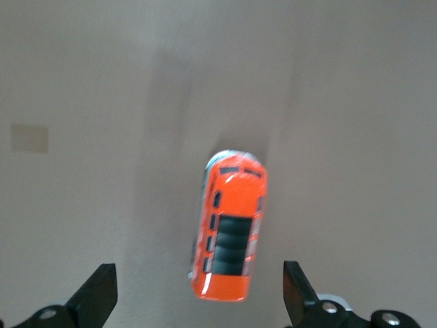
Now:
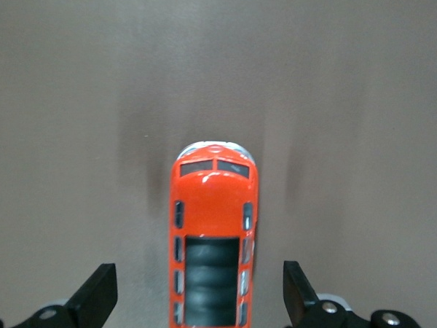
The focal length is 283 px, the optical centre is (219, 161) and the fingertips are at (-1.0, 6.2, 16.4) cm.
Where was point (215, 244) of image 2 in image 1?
[237, 220]
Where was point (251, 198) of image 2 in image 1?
[262, 194]
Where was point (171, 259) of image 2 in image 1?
[206, 228]
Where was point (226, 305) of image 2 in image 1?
[238, 261]
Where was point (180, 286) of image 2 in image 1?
[211, 247]
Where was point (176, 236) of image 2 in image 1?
[212, 213]
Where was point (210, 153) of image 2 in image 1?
[237, 161]
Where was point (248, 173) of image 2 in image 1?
[262, 176]
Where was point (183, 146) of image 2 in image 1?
[213, 152]
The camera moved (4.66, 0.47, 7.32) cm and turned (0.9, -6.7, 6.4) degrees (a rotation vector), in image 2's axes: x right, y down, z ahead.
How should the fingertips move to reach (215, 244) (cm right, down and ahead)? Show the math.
Match in image 1: (237, 220)
Lens distortion: small
Corrected for the turn = (237, 220) rotated by (-0.9, 6.7, -6.4) degrees = (278, 221)
Parallax in x = 278 - 215 = 63 px
Pixels from centre = 278 - 219 = 59 px
Depth = (focal length * move right - pixels from centre * move ahead) / parallax = (283 * 4.66 - 59 * 7.32) / 63 = (1318.78 - 431.88) / 63 = 886.9 / 63 = 14.1 cm
Right of the camera = (x - centre x) * depth / focal length = (215 - 219) * 14.1 / 283 = -0.2 cm
Down from the camera = (y - centre y) * depth / focal length = (244 - 161) * 14.1 / 283 = 4.1 cm
From the fingertips = (right, down, depth) - fingertips = (-0.2, 4.1, 14.1) - (-1.0, 6.2, 16.4) = (0.8, -2.1, -2.3) cm
If I closed now, would that point be between the fingertips? no
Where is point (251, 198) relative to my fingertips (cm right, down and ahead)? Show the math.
Match in image 1: (262, 194)
Lens distortion: small
Corrected for the turn = (262, 194) rotated by (-0.9, 6.7, -6.4) degrees = (300, 192)
Parallax in x = 300 - 251 = 49 px
Pixels from centre = 300 - 219 = 81 px
Depth = (focal length * move right - pixels from centre * move ahead) / parallax = (283 * 4.66 - 81 * 7.32) / 49 = (1318.78 - 592.92) / 49 = 725.86 / 49 = 14.8 cm
Right of the camera = (x - centre x) * depth / focal length = (251 - 219) * 14.8 / 283 = 1.7 cm
Down from the camera = (y - centre y) * depth / focal length = (198 - 161) * 14.8 / 283 = 1.9 cm
From the fingertips = (right, down, depth) - fingertips = (1.7, 1.9, 14.8) - (-1.0, 6.2, 16.4) = (2.7, -4.3, -1.6) cm
If I closed now, would that point be between the fingertips? no
